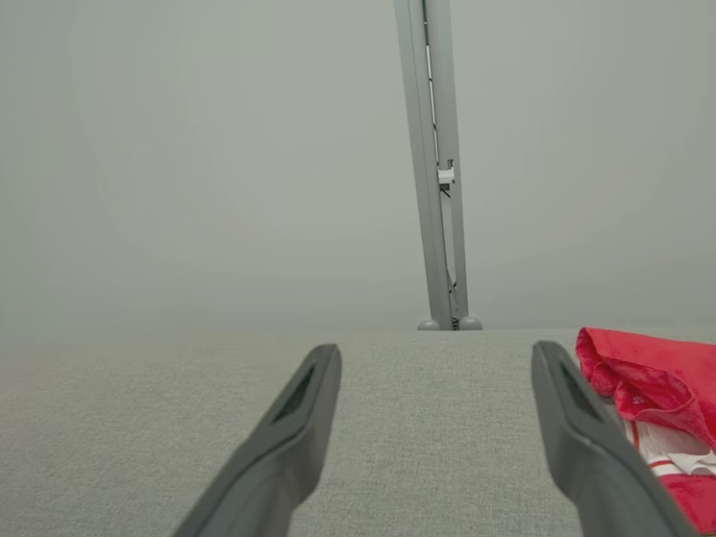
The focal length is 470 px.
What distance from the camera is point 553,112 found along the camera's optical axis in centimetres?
63.4

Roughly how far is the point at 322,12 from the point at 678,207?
22.56 inches

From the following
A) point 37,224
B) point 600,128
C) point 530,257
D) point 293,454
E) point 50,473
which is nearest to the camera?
point 293,454

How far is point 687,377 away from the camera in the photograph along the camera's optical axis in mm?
290

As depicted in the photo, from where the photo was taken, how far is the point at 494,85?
25.45 inches

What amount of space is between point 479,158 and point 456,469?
0.504m

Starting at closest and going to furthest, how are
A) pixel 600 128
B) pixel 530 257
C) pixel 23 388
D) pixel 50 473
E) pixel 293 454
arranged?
pixel 293 454, pixel 50 473, pixel 23 388, pixel 600 128, pixel 530 257

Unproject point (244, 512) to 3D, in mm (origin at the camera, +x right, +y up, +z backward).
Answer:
(-16, -35, -70)

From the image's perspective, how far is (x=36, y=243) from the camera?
942 millimetres

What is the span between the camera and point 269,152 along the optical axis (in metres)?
0.766

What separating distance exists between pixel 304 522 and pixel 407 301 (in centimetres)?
53.8

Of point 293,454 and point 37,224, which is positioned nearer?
point 293,454

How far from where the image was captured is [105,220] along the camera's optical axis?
88.7 centimetres

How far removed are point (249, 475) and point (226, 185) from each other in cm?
77.2

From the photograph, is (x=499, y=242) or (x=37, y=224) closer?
(x=499, y=242)

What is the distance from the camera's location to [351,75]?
69.2 centimetres

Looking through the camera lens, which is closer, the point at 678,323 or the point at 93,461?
the point at 93,461

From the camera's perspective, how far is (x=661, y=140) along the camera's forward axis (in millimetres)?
600

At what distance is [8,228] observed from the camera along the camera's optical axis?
0.944 m

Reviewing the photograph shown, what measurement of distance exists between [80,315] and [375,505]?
88.0cm

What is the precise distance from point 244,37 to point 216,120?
0.129 metres

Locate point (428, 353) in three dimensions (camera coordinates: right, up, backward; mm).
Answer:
(67, -81, -451)

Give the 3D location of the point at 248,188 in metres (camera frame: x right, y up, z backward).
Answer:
(-0.172, 0.127, -0.797)
